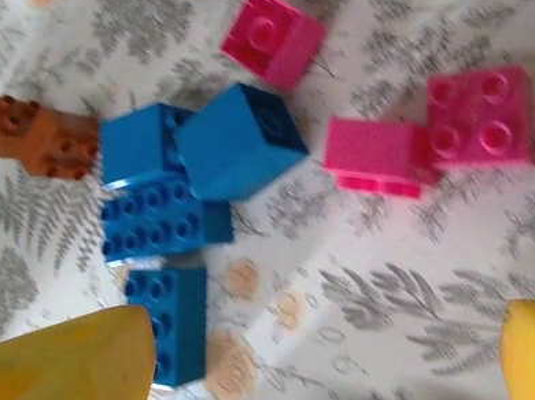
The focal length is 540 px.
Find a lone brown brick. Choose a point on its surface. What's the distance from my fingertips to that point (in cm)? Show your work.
Where the fingertips would meet: pixel (327, 330), depth ~ 9.3 cm
Lone brown brick: pixel (36, 137), depth ~ 27.6 cm
Forward = object depth - fingertip depth = 27.6 - 9.3 = 18.3 cm
Right of the fingertips ~ -14.9 cm
Down from the fingertips ~ -3.0 cm
Distance = sqrt(forward**2 + right**2 + down**2) = sqrt(18.3**2 + (-14.9)**2 + (-3.0)**2) = 23.8 cm
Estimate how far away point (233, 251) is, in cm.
23.7
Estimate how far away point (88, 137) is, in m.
0.284
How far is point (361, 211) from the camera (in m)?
0.209
